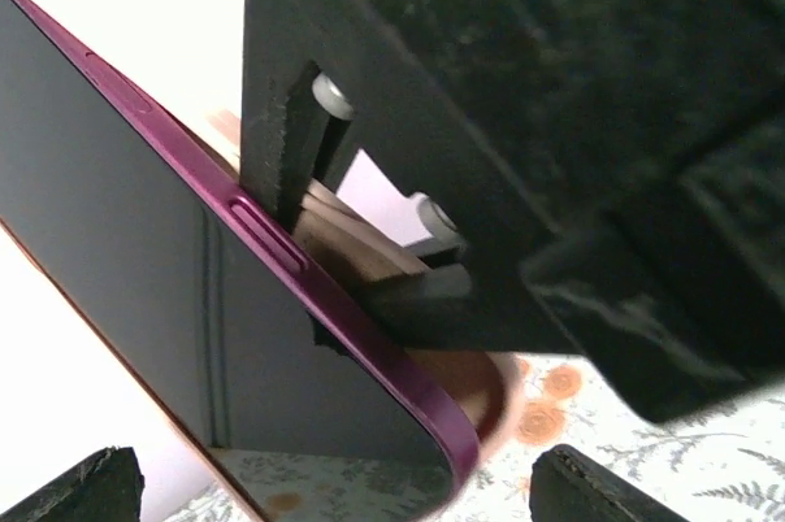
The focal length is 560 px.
### To get the tool pointing straight at the phone seen at (334, 438), which way do I go and by how much in meters?
right: 0.000; up: 0.004

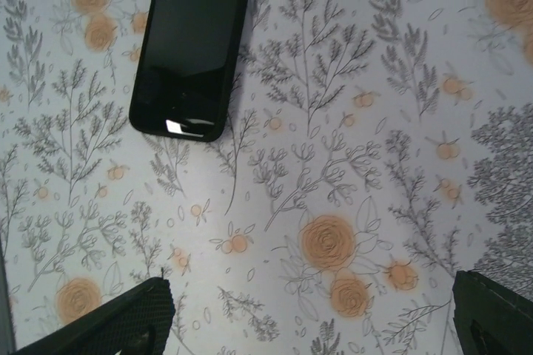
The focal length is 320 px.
### To get the tool pointing straight at the black phone seen at (188, 58), which way do I go and by how much in meters?
left: 0.099; up: 0.052

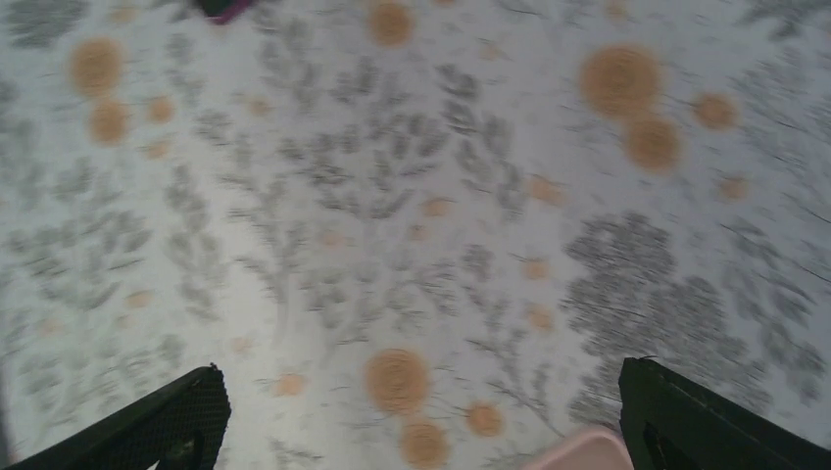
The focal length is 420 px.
### To get the tool pointing straight at the pink case seen at (593, 449), which way do I go and by how much in meters?
right: 0.095; down: 0.136

